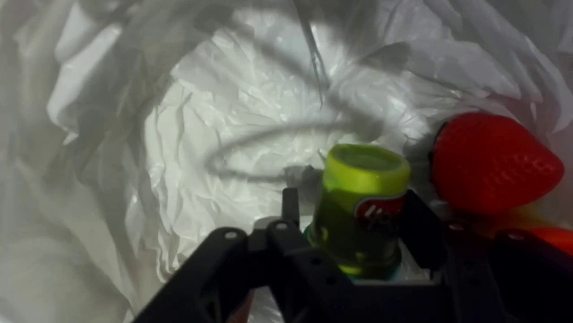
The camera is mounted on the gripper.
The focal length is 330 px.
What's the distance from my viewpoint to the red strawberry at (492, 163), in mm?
128 mm
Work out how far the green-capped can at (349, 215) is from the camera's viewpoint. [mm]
133 mm
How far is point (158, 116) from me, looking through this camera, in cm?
17.0 cm
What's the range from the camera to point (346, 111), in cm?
15.6 cm
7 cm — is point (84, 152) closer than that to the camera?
no
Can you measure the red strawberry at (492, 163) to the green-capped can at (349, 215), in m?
0.059 m
